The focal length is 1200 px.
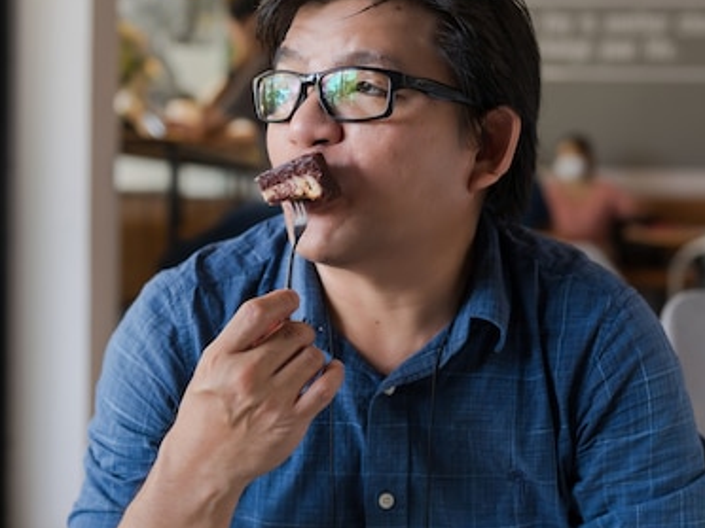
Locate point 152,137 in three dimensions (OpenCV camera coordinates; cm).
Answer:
(-57, -36, 342)

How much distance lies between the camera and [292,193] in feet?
3.67

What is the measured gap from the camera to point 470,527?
127 centimetres

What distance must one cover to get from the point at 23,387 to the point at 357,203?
1881 millimetres

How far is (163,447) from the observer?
1121mm

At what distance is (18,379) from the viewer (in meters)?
2.84

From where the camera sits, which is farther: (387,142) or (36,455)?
(36,455)

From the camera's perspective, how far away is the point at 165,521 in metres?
1.11

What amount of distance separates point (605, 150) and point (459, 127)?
7229mm

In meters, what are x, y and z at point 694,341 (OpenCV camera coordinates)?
(0.54, 0.12, 1.90)

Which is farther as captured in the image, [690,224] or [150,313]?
[690,224]

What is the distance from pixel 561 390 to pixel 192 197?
339cm

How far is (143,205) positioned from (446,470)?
2.57 m

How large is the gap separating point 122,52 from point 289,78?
270 centimetres

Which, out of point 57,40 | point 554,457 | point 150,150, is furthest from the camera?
point 150,150

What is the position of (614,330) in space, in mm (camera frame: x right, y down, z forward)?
(278, 70, 1265)

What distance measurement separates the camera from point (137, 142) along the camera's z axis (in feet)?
10.8

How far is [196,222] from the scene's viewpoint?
450 centimetres

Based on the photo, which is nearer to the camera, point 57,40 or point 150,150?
point 57,40

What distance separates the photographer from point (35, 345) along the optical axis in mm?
2821

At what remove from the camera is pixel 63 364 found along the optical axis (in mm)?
2815

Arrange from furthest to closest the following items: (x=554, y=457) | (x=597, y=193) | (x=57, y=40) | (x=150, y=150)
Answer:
(x=597, y=193) > (x=150, y=150) > (x=57, y=40) > (x=554, y=457)

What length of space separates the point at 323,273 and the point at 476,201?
19 cm
